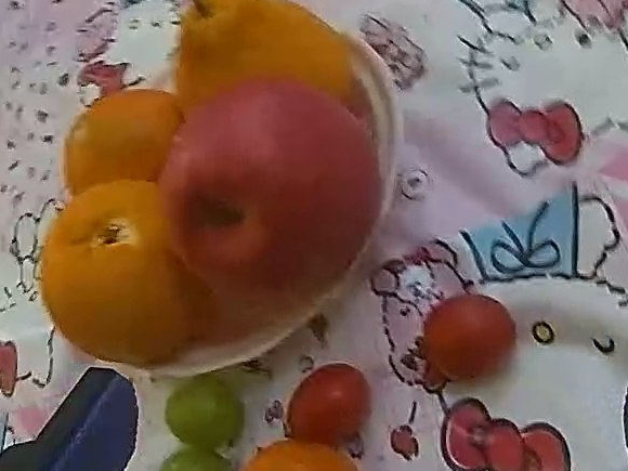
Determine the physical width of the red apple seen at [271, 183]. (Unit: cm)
7.9 cm
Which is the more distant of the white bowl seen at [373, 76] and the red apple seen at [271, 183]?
The white bowl
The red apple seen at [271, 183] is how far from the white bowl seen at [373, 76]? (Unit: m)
0.113 m
